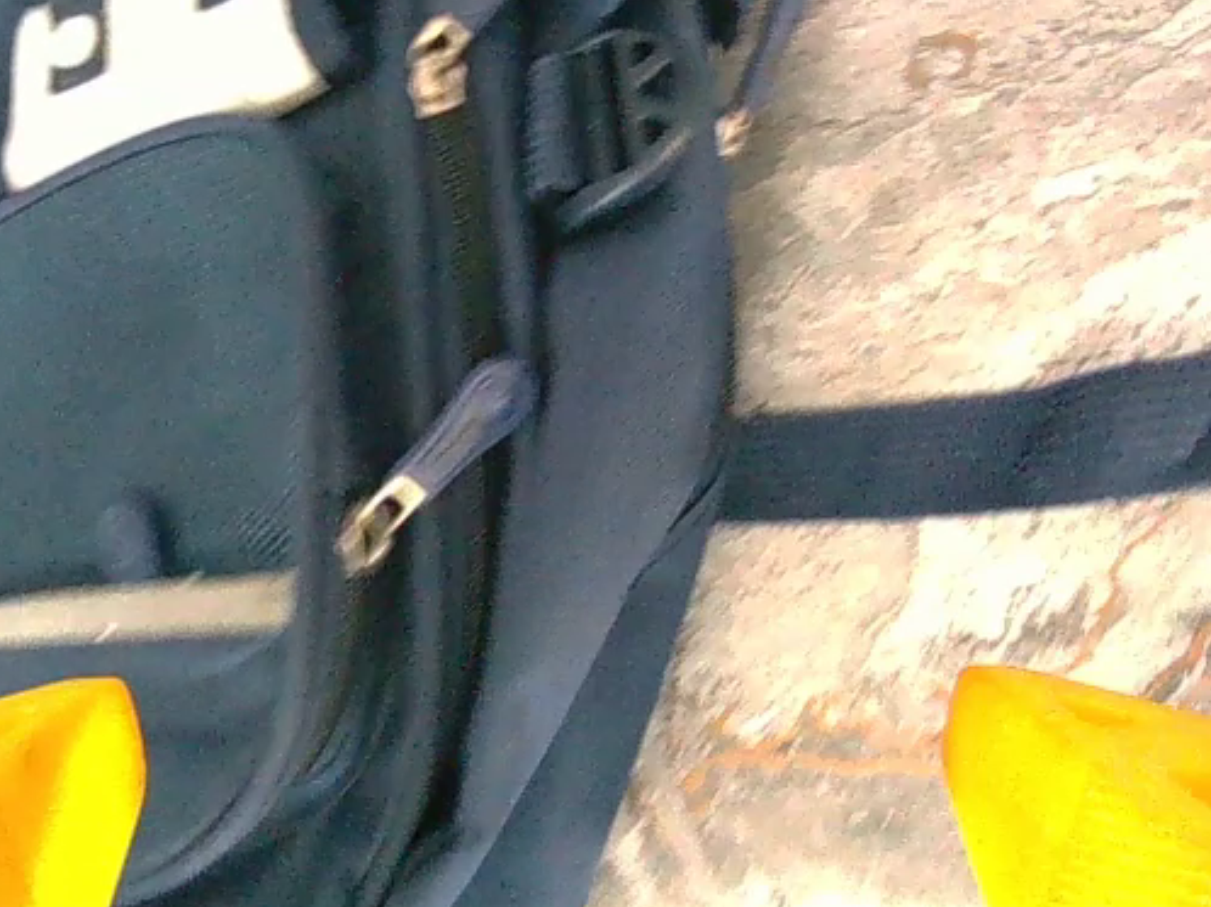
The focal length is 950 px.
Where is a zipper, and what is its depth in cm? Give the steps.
Pixel: (494, 402)
Opposite edges: (341, 553), (526, 367)
Size in pixels = √((526 − 341)² + (553 − 367)²) = 262 px
True size ≈ 4.7 cm
Distance = focal length × true size ÷ size in pixels = 950 × 4.7 ÷ 262 = 17.0 cm
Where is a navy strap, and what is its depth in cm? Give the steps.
Pixel: (1131, 431)
Opposite edges: (1010, 392), (1028, 508)
Size in pixels = √((1028 − 1010)² + (508 − 392)²) = 117 px
True size ≈ 2.3 cm
Distance = focal length × true size ÷ size in pixels = 950 × 2.3 ÷ 117 = 18.7 cm
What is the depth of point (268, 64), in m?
0.21
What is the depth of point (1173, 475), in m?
0.17
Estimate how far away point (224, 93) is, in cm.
21.4
